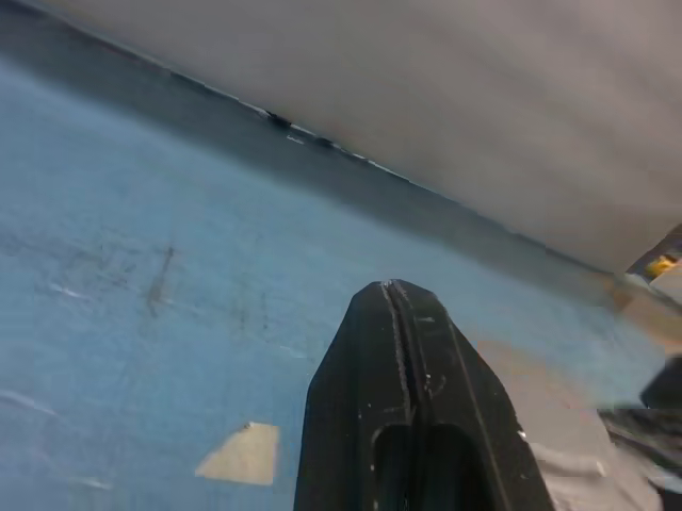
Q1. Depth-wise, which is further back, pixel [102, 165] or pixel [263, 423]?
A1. Pixel [102, 165]

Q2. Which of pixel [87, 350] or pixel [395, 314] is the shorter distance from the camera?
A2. Pixel [395, 314]

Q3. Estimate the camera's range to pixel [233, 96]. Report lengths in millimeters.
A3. Roughly 508 millimetres

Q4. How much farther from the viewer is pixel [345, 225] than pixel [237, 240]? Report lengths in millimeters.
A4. Roughly 113 millimetres

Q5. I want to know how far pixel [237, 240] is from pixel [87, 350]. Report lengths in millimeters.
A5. Roughly 130 millimetres

